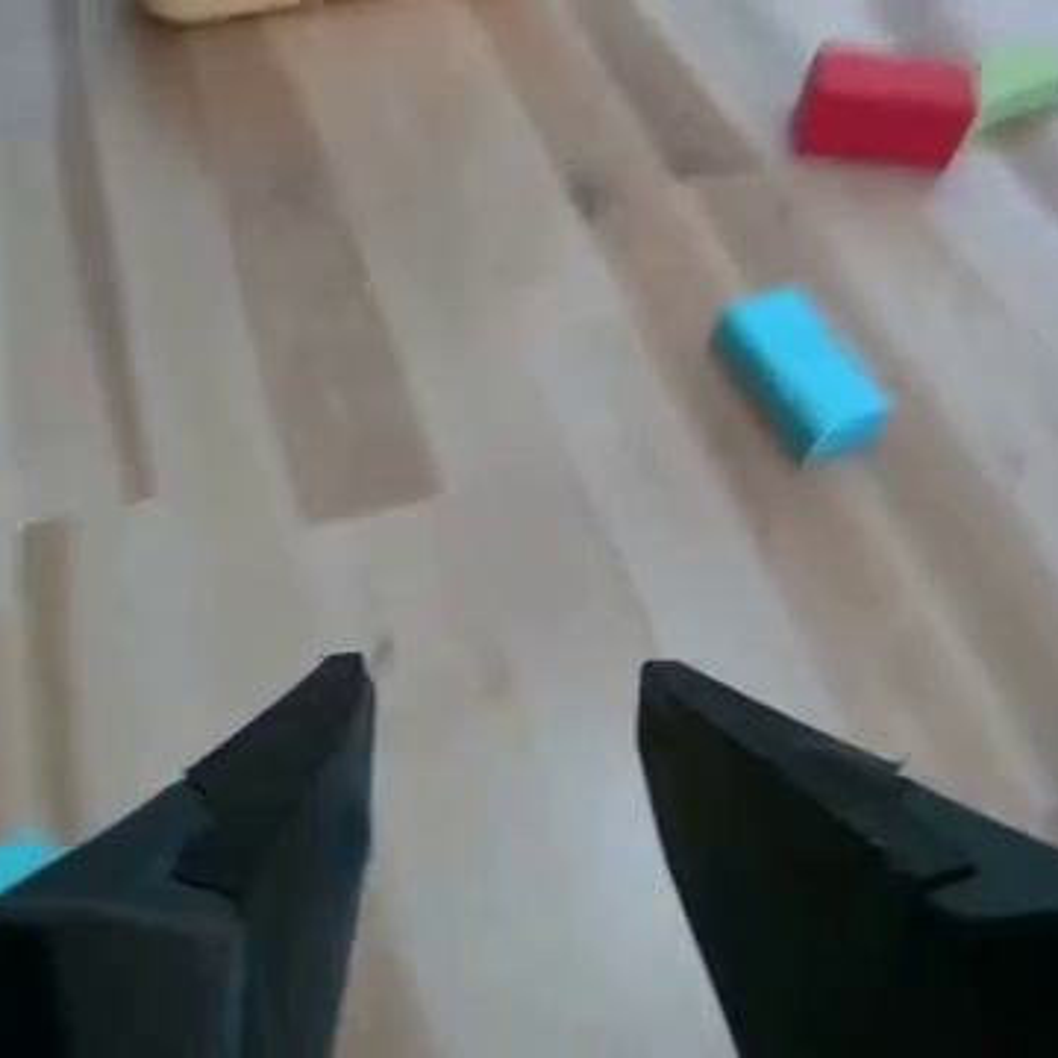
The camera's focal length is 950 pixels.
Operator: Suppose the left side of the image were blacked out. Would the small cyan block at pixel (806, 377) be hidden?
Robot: No
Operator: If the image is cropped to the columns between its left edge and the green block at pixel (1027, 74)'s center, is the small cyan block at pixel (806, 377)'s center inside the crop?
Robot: Yes
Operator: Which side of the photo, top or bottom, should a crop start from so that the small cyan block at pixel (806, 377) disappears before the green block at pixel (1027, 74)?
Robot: Bottom
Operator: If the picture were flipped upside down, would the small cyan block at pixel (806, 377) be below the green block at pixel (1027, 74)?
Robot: No
